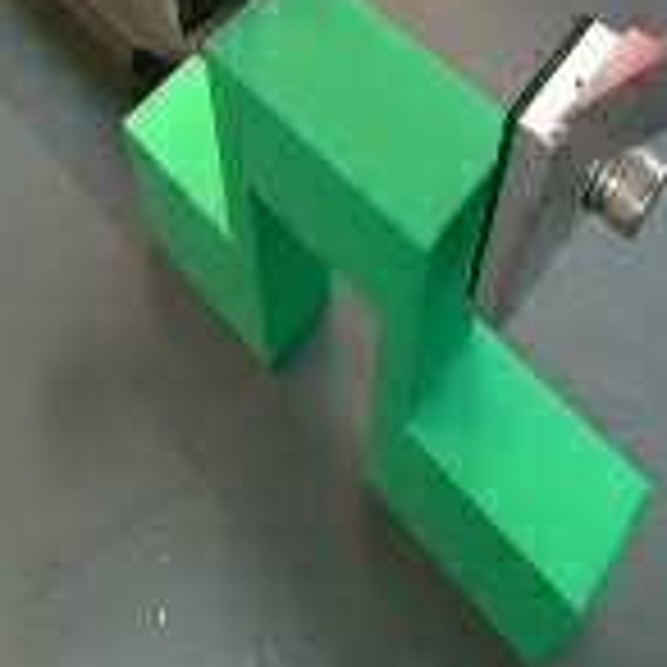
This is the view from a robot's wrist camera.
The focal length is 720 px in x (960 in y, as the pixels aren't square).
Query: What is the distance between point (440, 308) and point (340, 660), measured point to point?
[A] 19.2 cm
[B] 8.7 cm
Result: [B] 8.7 cm
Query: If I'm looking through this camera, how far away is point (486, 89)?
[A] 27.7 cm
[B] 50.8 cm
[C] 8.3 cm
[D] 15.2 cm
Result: [A] 27.7 cm
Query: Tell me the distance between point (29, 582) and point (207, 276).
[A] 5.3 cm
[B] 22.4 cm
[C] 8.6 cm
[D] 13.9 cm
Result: [C] 8.6 cm
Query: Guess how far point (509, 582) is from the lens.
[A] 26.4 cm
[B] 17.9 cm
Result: [B] 17.9 cm
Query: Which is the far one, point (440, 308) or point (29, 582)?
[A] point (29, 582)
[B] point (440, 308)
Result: [A] point (29, 582)
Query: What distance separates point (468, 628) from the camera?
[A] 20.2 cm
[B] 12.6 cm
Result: [A] 20.2 cm
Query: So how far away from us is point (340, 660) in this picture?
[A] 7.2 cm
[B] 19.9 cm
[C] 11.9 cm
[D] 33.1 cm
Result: [B] 19.9 cm
